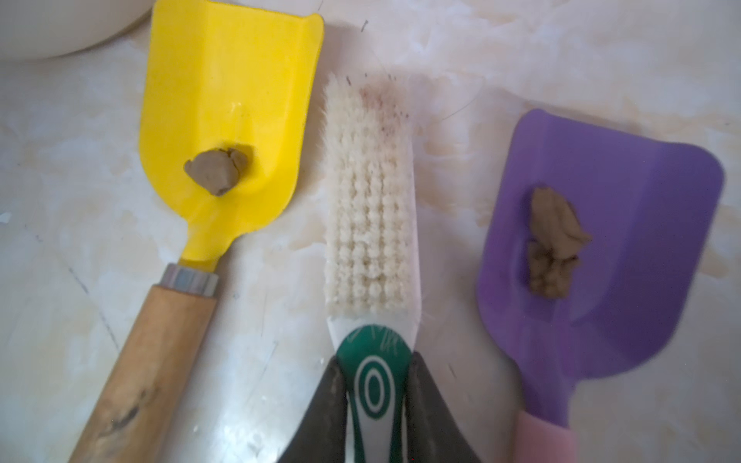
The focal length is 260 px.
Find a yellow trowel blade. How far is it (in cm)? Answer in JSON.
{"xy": [232, 58], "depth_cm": 11.1}
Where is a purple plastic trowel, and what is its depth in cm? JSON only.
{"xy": [642, 187], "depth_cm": 9.4}
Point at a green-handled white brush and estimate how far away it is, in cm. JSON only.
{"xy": [371, 272], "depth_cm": 8.3}
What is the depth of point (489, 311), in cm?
9.9
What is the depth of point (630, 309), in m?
0.094
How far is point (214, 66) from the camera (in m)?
0.112
